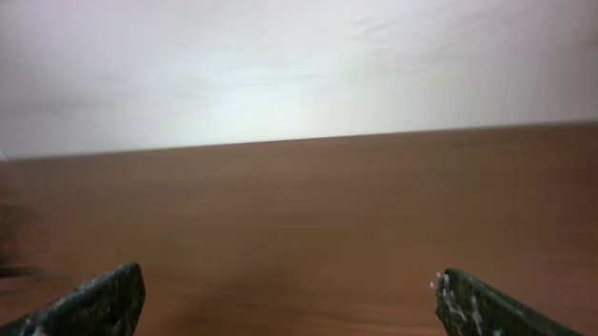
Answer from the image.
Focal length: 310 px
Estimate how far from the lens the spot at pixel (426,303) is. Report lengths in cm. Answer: About 28.1 cm
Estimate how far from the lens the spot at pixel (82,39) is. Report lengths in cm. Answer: About 61.2 cm
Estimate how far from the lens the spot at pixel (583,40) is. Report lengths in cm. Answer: About 49.1 cm
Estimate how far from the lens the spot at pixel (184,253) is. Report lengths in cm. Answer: About 37.3 cm
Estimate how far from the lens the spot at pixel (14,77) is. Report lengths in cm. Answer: About 67.4 cm
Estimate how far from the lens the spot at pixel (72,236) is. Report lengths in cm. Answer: About 42.9 cm
